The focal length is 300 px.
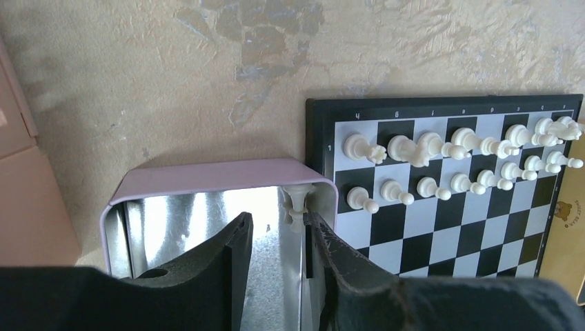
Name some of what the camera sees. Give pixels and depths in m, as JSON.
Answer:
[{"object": "white pawn", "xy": [298, 204], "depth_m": 0.198}]

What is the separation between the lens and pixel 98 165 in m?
0.162

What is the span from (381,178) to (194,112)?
0.441 feet

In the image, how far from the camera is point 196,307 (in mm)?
60

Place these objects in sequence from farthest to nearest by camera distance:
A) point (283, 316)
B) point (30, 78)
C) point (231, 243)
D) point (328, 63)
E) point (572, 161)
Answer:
point (572, 161)
point (283, 316)
point (328, 63)
point (30, 78)
point (231, 243)

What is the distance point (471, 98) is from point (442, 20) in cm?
6.3

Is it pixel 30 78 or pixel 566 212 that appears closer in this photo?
pixel 30 78

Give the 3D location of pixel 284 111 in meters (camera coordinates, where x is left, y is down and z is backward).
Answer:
(0.008, -0.037, -0.193)

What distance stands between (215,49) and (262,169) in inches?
2.91

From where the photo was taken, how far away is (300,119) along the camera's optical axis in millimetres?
198

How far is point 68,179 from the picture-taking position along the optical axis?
0.159m

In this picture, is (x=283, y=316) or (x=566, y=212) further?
(x=566, y=212)

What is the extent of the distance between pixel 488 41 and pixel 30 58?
30.7cm

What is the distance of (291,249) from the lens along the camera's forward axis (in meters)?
0.217

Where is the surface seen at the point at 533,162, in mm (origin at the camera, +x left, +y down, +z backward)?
(-215, -5, -266)

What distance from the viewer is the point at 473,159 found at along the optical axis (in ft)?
0.800

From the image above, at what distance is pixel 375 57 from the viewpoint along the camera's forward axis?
20.7cm

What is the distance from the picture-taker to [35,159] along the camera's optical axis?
0.141 m
